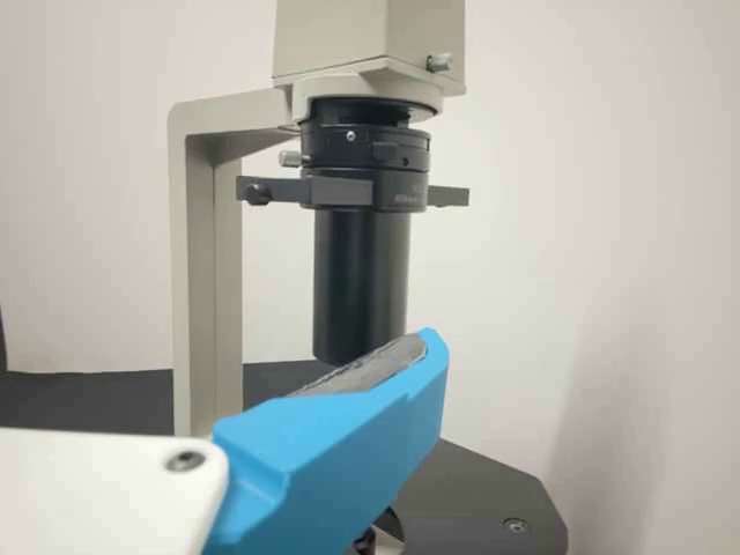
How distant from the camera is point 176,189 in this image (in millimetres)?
315

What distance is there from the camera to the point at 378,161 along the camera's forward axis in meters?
0.22

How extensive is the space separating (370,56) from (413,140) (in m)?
0.04

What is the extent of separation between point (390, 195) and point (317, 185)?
35 mm

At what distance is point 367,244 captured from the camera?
0.23 m

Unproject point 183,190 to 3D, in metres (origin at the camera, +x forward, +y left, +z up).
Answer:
(0.312, 0.112, 0.054)

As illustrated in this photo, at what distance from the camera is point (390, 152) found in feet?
0.72

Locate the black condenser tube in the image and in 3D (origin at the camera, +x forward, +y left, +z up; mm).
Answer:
(362, 279), at (228, 1, 0)

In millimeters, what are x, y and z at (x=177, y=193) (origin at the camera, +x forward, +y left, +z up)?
(315, 117, 53)

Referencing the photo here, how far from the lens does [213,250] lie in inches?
12.95

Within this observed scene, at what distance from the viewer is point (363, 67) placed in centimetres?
20.3

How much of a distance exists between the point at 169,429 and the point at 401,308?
0.64 meters

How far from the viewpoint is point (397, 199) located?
22.5 centimetres

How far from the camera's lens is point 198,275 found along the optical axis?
32.3 centimetres
